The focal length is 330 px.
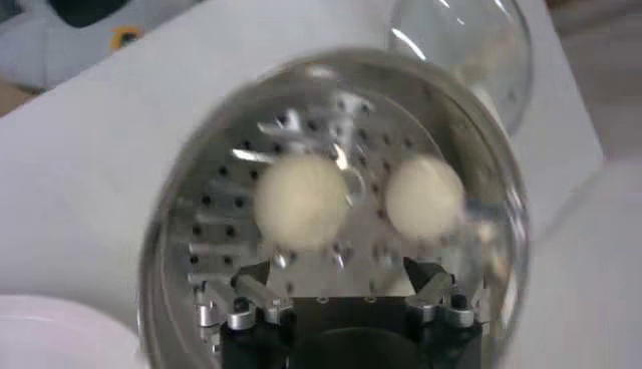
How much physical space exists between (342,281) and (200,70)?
28.4 centimetres

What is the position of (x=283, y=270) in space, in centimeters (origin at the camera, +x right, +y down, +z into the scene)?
(-3.4, 6.7, 27.8)

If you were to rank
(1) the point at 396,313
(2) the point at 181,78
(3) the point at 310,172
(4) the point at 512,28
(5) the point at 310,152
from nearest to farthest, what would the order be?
(1) the point at 396,313 < (3) the point at 310,172 < (5) the point at 310,152 < (2) the point at 181,78 < (4) the point at 512,28

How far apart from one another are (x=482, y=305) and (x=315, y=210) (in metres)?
0.18

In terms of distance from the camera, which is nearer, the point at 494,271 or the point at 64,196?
the point at 494,271

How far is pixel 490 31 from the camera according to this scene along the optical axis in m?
0.52

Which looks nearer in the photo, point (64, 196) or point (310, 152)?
point (310, 152)

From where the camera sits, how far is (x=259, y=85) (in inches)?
7.57

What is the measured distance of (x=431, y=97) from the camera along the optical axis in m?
0.27

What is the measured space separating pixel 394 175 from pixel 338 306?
171 millimetres

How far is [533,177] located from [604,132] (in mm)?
310

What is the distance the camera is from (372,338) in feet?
0.44

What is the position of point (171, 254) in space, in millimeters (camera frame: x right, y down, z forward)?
(-109, 45, 236)

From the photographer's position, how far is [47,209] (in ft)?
1.10

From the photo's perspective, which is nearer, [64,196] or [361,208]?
[361,208]

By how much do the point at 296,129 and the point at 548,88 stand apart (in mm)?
544

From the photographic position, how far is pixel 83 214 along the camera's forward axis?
34.6cm

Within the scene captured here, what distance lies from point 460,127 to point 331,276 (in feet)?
0.56

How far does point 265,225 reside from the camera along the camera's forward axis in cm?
24.7

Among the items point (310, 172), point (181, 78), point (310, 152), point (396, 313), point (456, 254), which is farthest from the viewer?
point (181, 78)

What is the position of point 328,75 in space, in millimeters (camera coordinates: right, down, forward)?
(4, -87, 249)

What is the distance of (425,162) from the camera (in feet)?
0.97

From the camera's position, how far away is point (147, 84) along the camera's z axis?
14.22 inches
